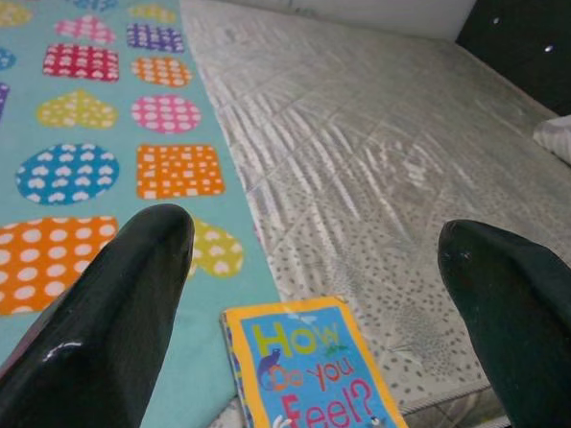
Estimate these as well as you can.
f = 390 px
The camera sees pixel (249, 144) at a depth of 72 cm.
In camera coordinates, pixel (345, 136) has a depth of 83 cm.
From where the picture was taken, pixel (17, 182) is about 52 cm away.
